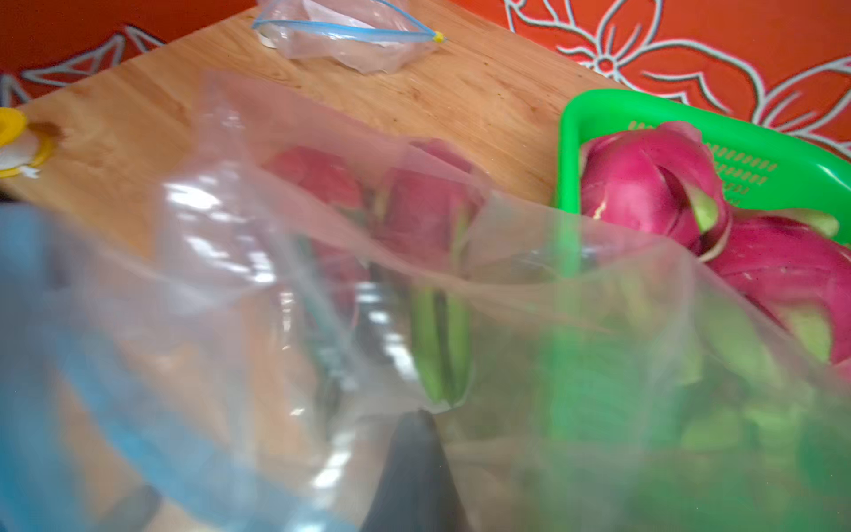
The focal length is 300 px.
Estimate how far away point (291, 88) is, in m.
0.372
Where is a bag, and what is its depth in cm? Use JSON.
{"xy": [368, 34], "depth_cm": 35.8}
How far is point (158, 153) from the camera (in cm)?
30.0
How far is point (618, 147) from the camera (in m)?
0.225
